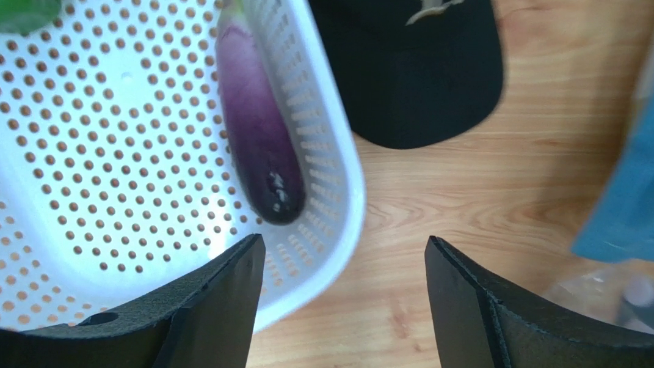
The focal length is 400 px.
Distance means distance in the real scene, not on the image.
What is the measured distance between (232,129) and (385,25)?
0.127 metres

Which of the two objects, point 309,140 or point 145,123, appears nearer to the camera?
point 309,140

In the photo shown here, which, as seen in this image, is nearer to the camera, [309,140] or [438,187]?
[309,140]

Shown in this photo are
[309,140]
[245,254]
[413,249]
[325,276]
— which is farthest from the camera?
[413,249]

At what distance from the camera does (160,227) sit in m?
0.304

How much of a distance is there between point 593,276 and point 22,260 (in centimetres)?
49.0

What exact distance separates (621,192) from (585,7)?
0.185m

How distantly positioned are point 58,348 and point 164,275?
28.3 cm

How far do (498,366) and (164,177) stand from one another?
0.278 meters

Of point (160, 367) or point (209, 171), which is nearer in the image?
point (160, 367)

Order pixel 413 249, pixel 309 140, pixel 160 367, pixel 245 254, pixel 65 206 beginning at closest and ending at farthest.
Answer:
pixel 160 367, pixel 245 254, pixel 309 140, pixel 65 206, pixel 413 249

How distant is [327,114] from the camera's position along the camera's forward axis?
24.2 centimetres

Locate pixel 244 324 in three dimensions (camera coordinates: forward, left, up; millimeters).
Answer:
(122, 25, -44)

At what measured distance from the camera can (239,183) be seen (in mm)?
312

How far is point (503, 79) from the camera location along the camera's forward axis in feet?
1.106

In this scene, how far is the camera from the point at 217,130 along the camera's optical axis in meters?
0.307

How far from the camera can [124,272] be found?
302mm

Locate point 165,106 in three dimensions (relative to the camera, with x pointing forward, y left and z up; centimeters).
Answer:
(29.9, 11.8, 5.7)

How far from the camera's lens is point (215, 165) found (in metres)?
0.308

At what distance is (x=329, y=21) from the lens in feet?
0.924

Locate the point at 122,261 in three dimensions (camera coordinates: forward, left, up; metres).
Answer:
(0.301, 0.152, -0.058)

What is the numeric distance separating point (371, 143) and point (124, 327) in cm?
28.2

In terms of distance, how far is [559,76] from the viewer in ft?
1.187
